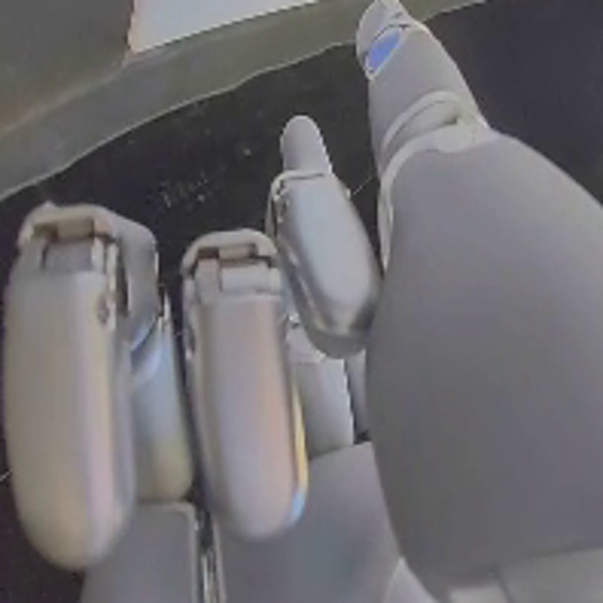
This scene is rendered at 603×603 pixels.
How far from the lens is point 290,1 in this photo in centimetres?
20.5

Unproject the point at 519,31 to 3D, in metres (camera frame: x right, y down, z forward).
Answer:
(0.532, -0.542, 0.829)

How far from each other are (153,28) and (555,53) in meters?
1.014

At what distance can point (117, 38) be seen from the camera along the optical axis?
160 mm

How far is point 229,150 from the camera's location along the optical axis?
77.0 cm

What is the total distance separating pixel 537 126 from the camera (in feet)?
2.942

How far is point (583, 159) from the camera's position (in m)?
0.863

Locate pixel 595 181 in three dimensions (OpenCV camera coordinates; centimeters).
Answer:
(76.1, -23.2, 86.1)

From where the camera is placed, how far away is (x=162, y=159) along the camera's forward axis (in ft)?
2.312

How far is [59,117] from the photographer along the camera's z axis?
18.0cm

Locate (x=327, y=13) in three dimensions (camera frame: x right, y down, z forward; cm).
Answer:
(1.1, -15.7, 25.4)

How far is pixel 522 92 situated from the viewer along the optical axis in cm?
88.7

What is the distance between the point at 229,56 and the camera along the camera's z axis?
23.4 cm
